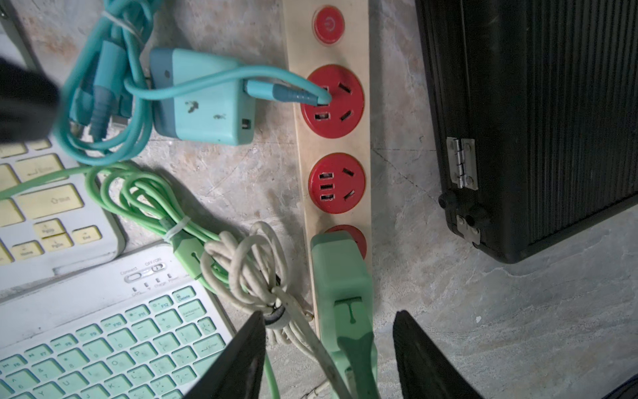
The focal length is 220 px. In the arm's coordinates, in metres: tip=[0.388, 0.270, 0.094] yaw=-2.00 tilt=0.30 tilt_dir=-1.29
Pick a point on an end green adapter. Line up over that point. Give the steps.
End green adapter: at (344, 293)
Where the gripper would land: (326, 325)
Error right in the picture ≈ 0.009 m
Error up in the picture ≈ 0.009 m
Picture right, in the arm's axes = (cos(yaw), sin(yaw)) = (cos(-2.00), sin(-2.00)) = (-0.416, -0.909)
Picture up, in the arm's axes = (-sin(yaw), cos(yaw)) = (0.909, -0.416)
Move = error right * picture right + error up * picture up = 0.009 * (-0.416, -0.909) + 0.009 * (0.909, -0.416) = (0.004, -0.012) m
Goal = tip + move = (0.388, 0.270) + (0.004, -0.012) = (0.392, 0.258) m
Length of the move = sqrt(0.004^2 + (-0.012)^2) = 0.013 m
Lined up before moving (within 0.02 m)? 0.013 < 0.02, so yes
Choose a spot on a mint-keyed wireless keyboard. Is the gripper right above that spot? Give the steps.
Mint-keyed wireless keyboard: at (138, 349)
Where the gripper would land: (326, 325)
Error right in the picture ≈ -0.126 m
Error up in the picture ≈ -0.076 m
Picture right, in the arm's axes = (cos(yaw), sin(yaw)) = (cos(-2.00), sin(-2.00)) = (-0.416, -0.909)
Picture up, in the arm's axes = (-sin(yaw), cos(yaw)) = (0.909, -0.416)
Move = error right * picture right + error up * picture up = -0.126 * (-0.416, -0.909) + (-0.076) * (0.909, -0.416) = (-0.017, 0.146) m
Goal = tip + move = (0.388, 0.270) + (-0.017, 0.146) = (0.371, 0.416) m
Length of the move = sqrt((-0.017)^2 + 0.146^2) = 0.147 m
Lined up (within 0.02 m)? 0.147 >= 0.02, so no
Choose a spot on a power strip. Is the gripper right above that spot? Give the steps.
Power strip: at (326, 31)
Where the gripper would land: (326, 325)
Error right in the picture ≈ 0.013 m
Error up in the picture ≈ 0.121 m
Picture right, in the arm's axes = (cos(yaw), sin(yaw)) = (cos(-2.00), sin(-2.00)) = (-0.416, -0.909)
Picture up, in the arm's axes = (-sin(yaw), cos(yaw)) = (0.909, -0.416)
Move = error right * picture right + error up * picture up = 0.013 * (-0.416, -0.909) + 0.121 * (0.909, -0.416) = (0.105, -0.062) m
Goal = tip + move = (0.388, 0.270) + (0.105, -0.062) = (0.493, 0.208) m
Length of the move = sqrt(0.105^2 + (-0.062)^2) = 0.122 m
Lined up (within 0.02 m)? 0.122 >= 0.02, so no
